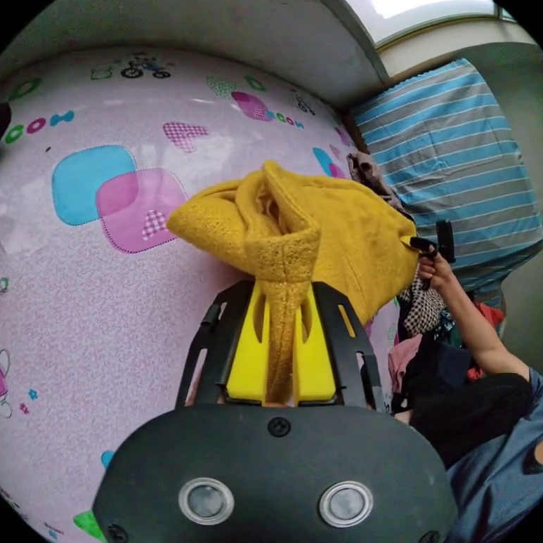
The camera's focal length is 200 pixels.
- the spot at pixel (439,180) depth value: 34.0 inches.
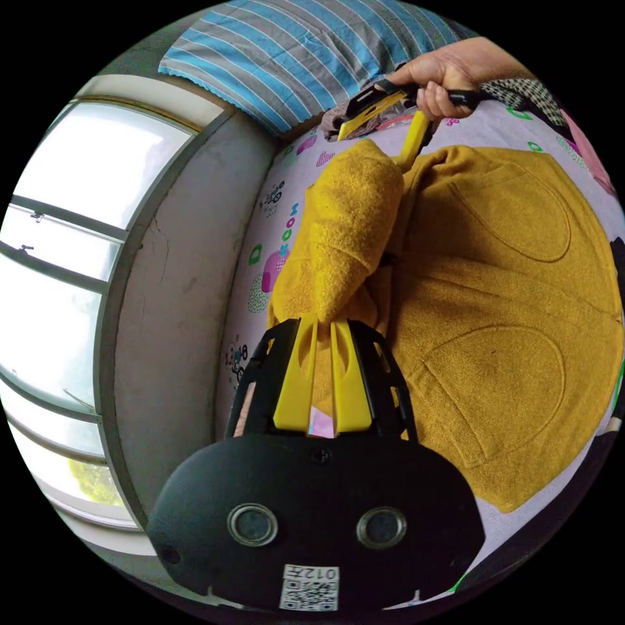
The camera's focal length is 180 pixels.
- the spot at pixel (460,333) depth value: 8.4 inches.
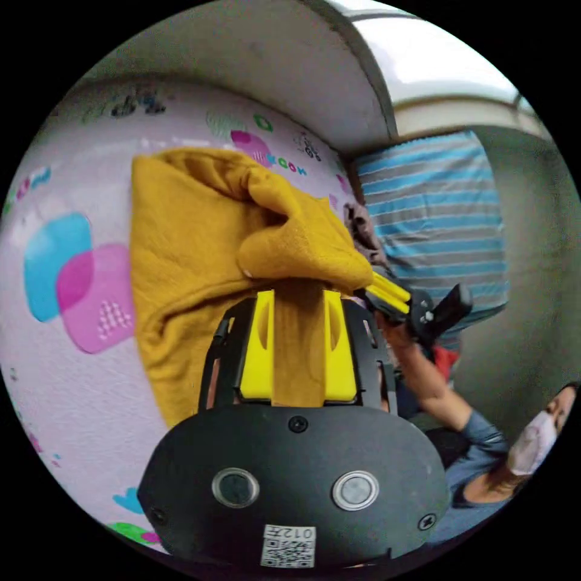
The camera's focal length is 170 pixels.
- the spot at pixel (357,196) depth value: 42.0 inches.
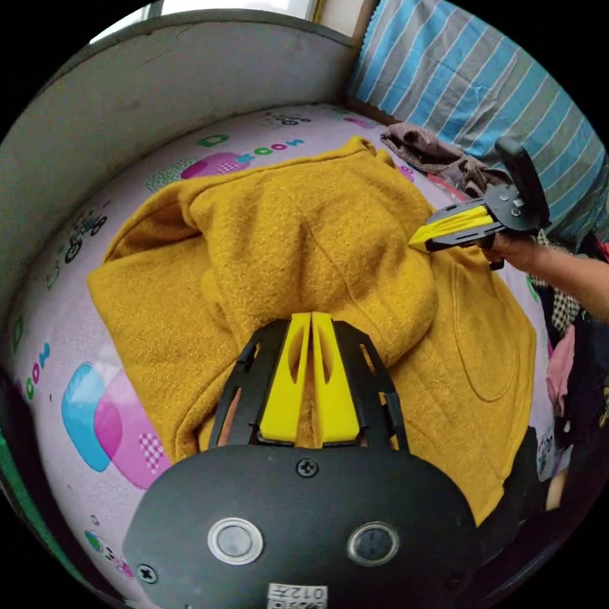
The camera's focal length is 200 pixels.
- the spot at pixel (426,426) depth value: 7.3 inches.
